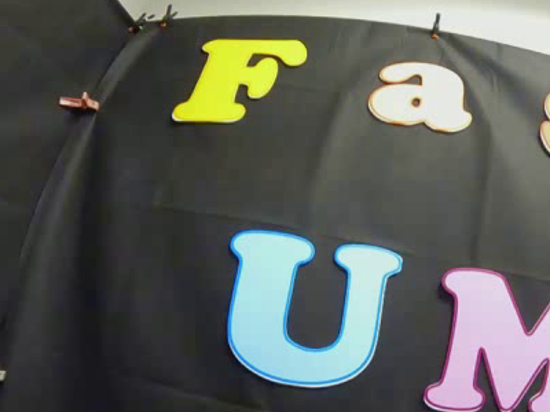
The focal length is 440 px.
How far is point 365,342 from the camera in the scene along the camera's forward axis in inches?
31.48

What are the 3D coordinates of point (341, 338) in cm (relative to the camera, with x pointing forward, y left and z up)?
(81.4, -12.6, -29.3)

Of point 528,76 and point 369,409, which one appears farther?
point 528,76

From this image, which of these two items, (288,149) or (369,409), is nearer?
(369,409)

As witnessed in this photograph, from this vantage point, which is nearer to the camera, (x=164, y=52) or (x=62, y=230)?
(x=62, y=230)

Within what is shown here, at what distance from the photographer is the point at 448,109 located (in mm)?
1025

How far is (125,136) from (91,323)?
57.2cm

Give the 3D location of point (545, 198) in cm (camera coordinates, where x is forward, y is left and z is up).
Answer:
(86.4, -59.2, 4.9)

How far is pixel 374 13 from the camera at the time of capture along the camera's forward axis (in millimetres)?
1297

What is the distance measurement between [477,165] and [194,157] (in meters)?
0.67

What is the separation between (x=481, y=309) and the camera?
778 mm

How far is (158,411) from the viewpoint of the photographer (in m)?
0.83

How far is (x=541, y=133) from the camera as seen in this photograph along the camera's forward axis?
3.108 ft

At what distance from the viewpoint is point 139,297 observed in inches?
37.54

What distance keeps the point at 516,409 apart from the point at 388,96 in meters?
0.89

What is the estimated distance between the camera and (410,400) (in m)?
0.73

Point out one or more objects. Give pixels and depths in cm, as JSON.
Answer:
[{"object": "black cloth wall", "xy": [129, 356], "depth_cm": 89.7}]

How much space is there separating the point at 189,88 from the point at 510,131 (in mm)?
858
